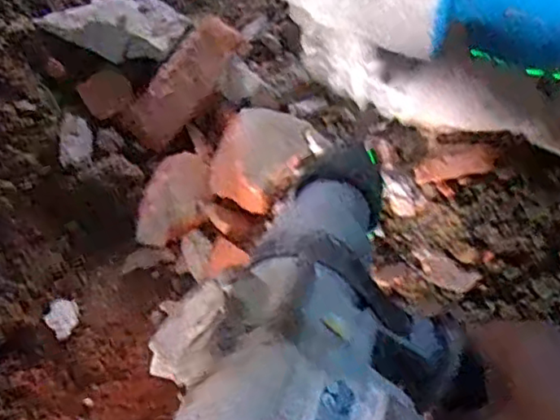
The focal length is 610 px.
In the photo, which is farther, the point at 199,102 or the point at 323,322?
the point at 199,102

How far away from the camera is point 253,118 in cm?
54.5

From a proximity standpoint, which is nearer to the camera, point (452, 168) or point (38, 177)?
point (452, 168)

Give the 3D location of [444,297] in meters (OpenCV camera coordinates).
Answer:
(0.129, 0.068, 0.480)

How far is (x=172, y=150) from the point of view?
1.879 ft

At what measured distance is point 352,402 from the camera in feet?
0.839

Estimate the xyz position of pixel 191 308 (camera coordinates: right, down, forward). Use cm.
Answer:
(-3.9, 4.4, 27.2)

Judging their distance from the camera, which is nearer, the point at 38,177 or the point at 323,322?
the point at 323,322

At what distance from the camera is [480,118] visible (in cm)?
49.1

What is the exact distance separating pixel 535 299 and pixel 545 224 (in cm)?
6.0

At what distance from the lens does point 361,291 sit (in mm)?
304

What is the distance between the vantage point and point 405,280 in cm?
48.8

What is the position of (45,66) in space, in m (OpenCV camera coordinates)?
(-0.224, -0.138, 0.587)

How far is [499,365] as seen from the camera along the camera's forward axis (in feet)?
1.048

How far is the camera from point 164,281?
0.558 metres

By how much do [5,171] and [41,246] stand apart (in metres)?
0.074

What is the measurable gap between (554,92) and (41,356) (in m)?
0.459

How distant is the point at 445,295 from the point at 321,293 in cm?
22.6

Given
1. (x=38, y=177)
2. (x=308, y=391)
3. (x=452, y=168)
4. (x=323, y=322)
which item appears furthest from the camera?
(x=38, y=177)

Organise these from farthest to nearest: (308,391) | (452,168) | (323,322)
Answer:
(452,168) → (323,322) → (308,391)

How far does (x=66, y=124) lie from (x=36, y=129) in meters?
0.027

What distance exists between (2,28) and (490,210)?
1.544ft

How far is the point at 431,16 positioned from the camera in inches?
12.89
